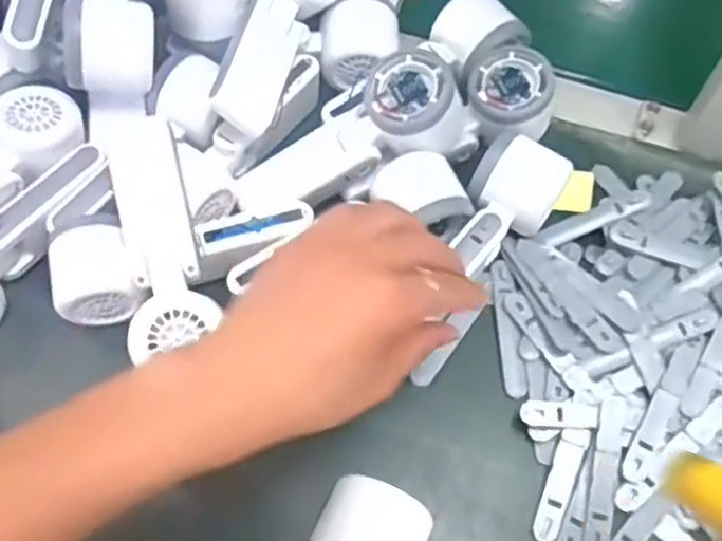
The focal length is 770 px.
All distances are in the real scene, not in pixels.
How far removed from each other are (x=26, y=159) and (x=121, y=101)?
2.82 inches

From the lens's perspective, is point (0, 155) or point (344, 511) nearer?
point (344, 511)

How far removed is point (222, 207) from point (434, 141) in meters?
0.15

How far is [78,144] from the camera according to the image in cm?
51.3

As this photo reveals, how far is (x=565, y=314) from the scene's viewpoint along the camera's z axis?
49.9 centimetres

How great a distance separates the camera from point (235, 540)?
18.61 inches

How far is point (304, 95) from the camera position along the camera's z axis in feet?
1.82

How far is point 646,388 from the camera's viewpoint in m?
0.47

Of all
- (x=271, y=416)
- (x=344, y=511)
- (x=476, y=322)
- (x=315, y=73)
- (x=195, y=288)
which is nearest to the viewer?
(x=271, y=416)

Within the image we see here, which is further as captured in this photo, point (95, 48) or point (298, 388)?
point (95, 48)

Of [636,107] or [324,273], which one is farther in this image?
[636,107]

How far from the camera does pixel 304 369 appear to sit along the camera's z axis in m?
0.32

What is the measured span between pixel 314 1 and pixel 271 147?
106 millimetres

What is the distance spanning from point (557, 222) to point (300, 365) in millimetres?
282

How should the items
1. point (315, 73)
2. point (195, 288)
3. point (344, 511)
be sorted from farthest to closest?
point (315, 73) > point (195, 288) > point (344, 511)

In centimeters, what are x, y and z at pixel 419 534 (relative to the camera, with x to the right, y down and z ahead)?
(3.2, 14.5, 41.4)

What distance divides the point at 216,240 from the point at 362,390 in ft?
0.61

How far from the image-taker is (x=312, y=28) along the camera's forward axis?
57.2 centimetres

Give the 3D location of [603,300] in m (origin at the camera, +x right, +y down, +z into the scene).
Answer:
(0.157, 0.020, 0.499)

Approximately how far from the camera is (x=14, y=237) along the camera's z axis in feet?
1.58

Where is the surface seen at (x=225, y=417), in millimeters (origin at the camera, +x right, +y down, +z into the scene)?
(-56, 61, 312)

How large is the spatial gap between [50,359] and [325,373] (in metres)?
0.27

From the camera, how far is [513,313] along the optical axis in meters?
0.51
